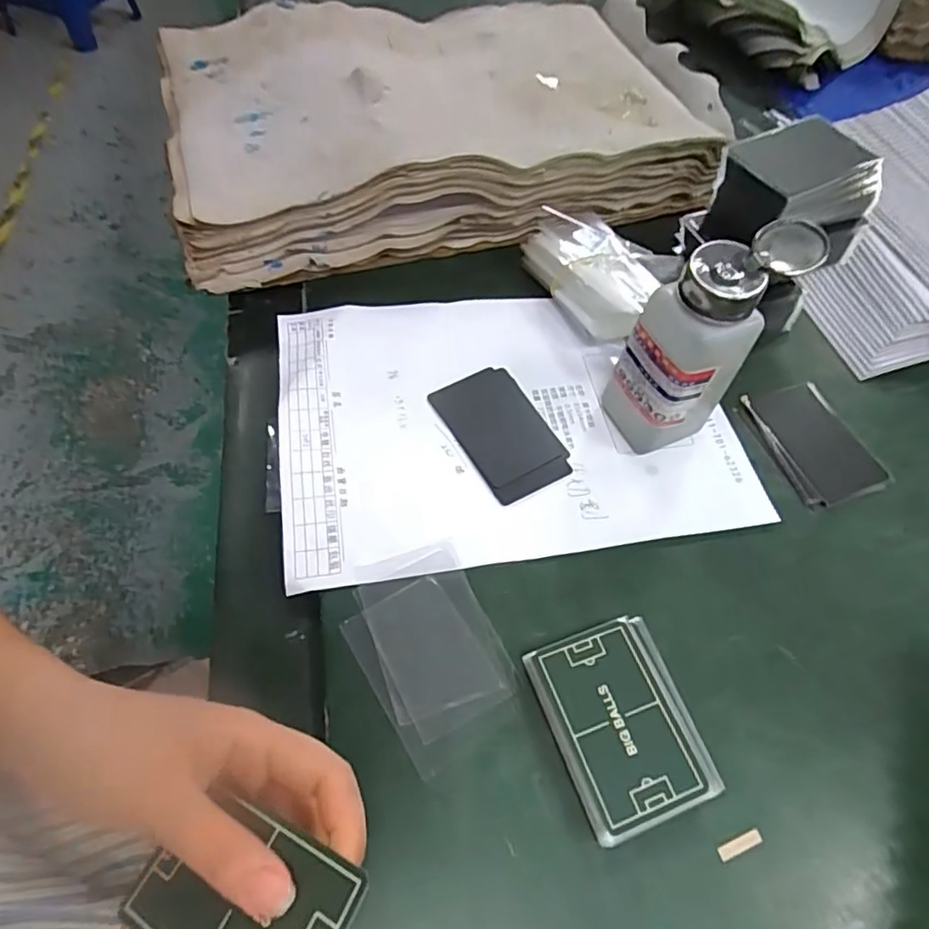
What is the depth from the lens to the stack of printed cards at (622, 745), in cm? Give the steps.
Edge pixels: (577, 633), (665, 821)
Actual size across the line of sight ≈ 10.2 cm
Size in pixels = √((665 − 577)² + (821 − 633)²) = 208 px
Focal length ≈ 600 px
Distance from the camera = focal length × actual size / size in pixels = 600 × 10.2 / 208 = 29.4 cm
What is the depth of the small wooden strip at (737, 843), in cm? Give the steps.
Edge pixels: (718, 856), (761, 834)
Actual size across the line of sight ≈ 2.2 cm
Size in pixels = √((761 − 718)² + (856 − 834)²) = 48 px
Distance from the camera = focal length × actual size / size in pixels = 600 × 2.2 / 48 = 27.5 cm
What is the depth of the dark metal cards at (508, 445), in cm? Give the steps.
Edge pixels: (463, 378), (542, 488)
Actual size across the line of sight ≈ 8.9 cm
Size in pixels = √((542 − 463)² + (488 − 378)²) = 135 px
Distance from the camera = focal length × actual size / size in pixels = 600 × 8.9 / 135 = 39.6 cm
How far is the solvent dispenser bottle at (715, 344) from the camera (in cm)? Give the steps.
Edge pixels: (809, 221), (636, 453)
Actual size across the line of sight ≈ 17.0 cm
Size in pixels = √((809 − 636)² + (453 − 221)²) = 289 px
Distance from the camera = focal length × actual size / size in pixels = 600 × 17.0 / 289 = 35.3 cm
